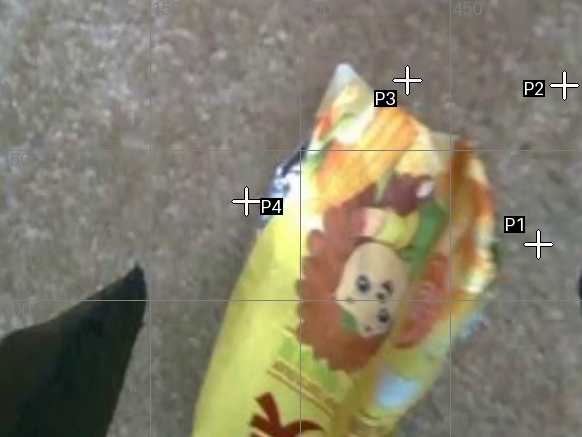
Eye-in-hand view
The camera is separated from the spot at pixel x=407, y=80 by 16.9 centimetres.
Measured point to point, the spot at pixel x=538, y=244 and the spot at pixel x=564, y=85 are 3.6 centimetres apart.
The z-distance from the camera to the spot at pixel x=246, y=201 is 17.5 centimetres.
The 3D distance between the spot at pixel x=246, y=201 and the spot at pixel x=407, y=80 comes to 5.7 centimetres.
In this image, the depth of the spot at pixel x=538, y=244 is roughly 15.7 centimetres.
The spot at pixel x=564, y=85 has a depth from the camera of 16.1 centimetres.
